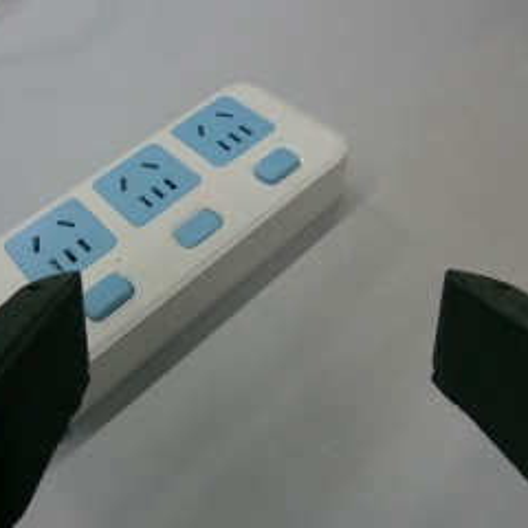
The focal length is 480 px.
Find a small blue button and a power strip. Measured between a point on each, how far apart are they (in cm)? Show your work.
Small blue button: pixel (108, 293), depth ≈ 16.8 cm
Power strip: pixel (168, 225), depth ≈ 18.3 cm
Difference in the image plane ≈ 3.2 cm
Depth difference = 18.3 - 16.8 = 1.5 cm
Distance = √(difference in the image plane² + depth difference²) = √(3.2² + 1.5²) = 3.5 cm
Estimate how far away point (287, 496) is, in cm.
15.5
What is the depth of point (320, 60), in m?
0.278
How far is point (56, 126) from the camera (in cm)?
26.8
